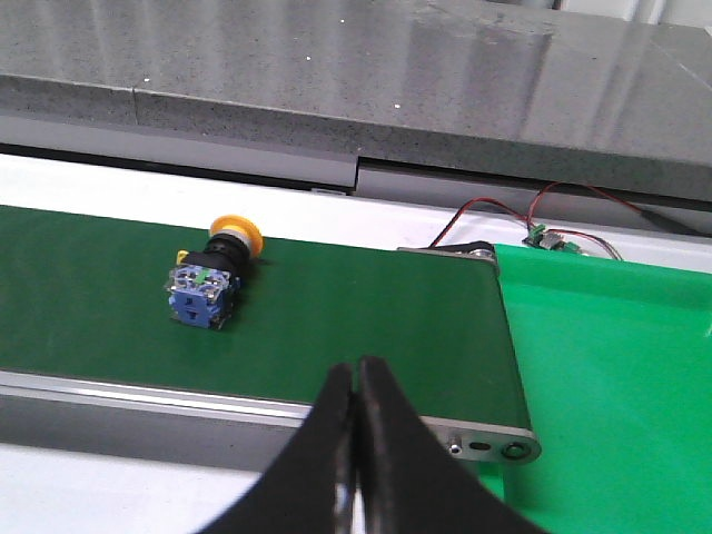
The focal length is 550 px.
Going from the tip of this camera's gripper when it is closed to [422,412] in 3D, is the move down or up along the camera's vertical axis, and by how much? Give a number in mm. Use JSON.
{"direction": "down", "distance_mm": 56}

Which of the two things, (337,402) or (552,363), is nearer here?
(337,402)

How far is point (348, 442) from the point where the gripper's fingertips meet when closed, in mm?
34

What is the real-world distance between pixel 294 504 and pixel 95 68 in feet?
1.99

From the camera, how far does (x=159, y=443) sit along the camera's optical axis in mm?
332

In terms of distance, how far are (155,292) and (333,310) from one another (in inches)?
4.62

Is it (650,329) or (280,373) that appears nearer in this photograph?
(280,373)

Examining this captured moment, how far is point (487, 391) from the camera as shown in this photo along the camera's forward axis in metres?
0.32

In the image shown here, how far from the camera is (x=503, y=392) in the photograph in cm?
32.0

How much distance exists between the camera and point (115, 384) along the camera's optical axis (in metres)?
0.30

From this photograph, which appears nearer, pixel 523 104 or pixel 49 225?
pixel 49 225

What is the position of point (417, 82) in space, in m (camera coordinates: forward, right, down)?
(0.638, 0.076, -0.199)

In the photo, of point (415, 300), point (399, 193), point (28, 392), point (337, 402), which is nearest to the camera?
point (337, 402)

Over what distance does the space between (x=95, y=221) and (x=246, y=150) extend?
201 millimetres

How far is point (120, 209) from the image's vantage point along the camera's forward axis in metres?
0.54

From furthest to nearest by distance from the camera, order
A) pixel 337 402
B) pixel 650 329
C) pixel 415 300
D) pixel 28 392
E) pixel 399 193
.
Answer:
pixel 399 193, pixel 650 329, pixel 415 300, pixel 28 392, pixel 337 402

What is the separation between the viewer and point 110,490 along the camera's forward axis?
32.4cm

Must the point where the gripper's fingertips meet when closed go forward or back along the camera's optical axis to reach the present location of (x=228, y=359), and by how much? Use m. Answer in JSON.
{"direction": "forward", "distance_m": 0.205}

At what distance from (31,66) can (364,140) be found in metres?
0.34

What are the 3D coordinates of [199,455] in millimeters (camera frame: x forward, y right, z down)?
(338, -94, 123)

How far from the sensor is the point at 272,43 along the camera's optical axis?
69.4 centimetres

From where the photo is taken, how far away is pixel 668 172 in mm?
541

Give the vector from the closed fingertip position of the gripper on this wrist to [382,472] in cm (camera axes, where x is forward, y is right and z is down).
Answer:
(-4.3, 0.1, -0.3)

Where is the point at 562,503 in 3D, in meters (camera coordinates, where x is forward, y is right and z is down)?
(0.337, 0.128, 0.152)

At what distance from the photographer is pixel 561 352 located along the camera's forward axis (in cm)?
44.1

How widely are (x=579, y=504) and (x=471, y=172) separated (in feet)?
1.14

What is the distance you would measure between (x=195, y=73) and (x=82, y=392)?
0.39 meters
